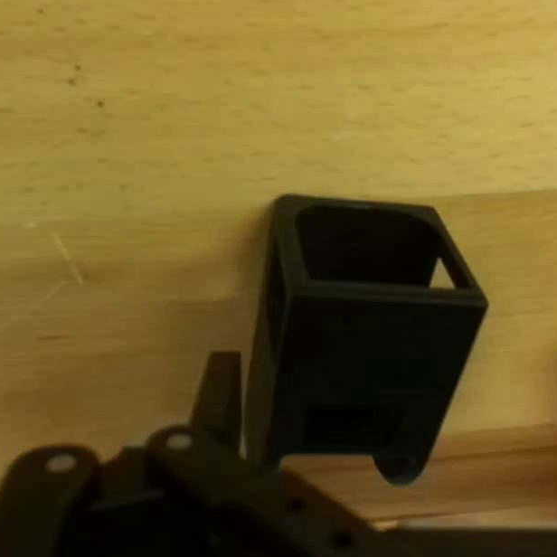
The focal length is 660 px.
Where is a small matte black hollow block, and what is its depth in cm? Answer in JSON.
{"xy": [363, 339], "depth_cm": 14.9}
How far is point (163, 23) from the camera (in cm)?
14.7
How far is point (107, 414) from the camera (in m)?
0.214
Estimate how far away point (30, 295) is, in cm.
18.5
